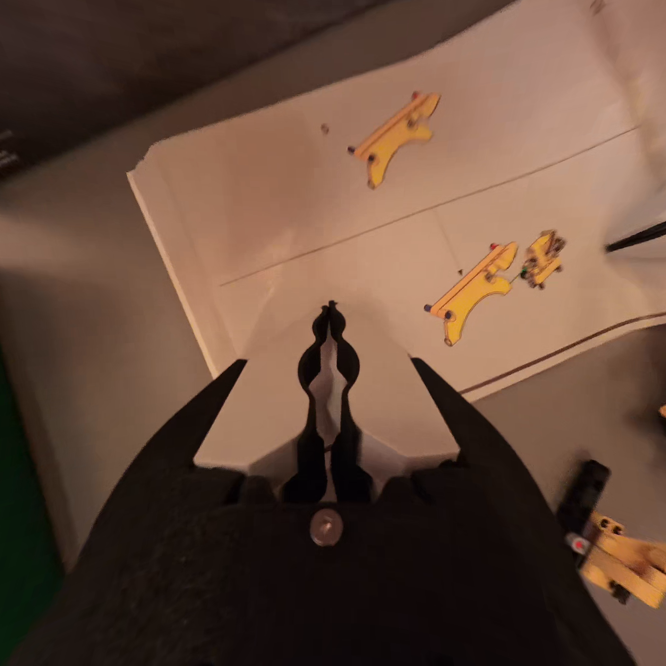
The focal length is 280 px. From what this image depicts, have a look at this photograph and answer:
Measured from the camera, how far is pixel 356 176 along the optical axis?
0.156 meters

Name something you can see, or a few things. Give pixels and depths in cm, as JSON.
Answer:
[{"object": "open instruction booklet", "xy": [288, 202], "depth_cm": 15.5}]

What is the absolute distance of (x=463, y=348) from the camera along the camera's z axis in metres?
0.156

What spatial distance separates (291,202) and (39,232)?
13.6 centimetres

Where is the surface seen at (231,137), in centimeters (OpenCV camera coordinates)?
(-5.6, -10.8, 15.4)

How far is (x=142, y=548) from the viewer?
0.050 metres

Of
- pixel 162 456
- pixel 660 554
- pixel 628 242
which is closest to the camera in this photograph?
pixel 162 456

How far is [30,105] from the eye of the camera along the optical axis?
4.85 inches

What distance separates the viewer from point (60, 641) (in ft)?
0.132

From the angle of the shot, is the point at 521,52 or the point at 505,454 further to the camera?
the point at 521,52

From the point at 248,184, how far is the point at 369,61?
0.100 meters

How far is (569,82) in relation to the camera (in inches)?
5.76

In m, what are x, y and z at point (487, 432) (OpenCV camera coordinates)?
(0.039, 0.025, 0.071)

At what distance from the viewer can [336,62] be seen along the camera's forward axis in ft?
0.522

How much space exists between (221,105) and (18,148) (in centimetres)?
10.0

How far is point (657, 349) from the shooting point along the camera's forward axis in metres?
0.168

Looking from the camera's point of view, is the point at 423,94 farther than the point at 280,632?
Yes

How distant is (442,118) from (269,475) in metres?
0.189
